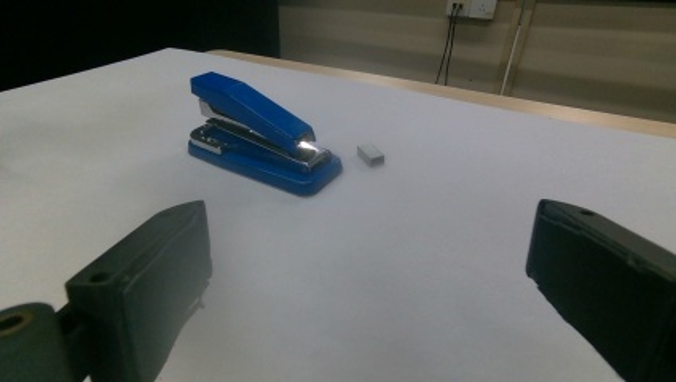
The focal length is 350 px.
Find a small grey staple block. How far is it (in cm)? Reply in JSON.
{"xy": [369, 153], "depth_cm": 27.8}
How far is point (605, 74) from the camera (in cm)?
120.8
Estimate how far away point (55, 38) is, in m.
0.733
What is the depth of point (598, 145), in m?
0.295
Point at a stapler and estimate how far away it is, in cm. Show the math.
Position in the image: (254, 139)
Edges: (246, 175), (275, 103)
Apparent size = sqrt((275 - 246)^2 + (175 - 103)^2) = 78 px
Actual size ≈ 5.9 cm
Depth = focal length * actual size / apparent size = 350 * 5.9 / 78 = 26.5 cm
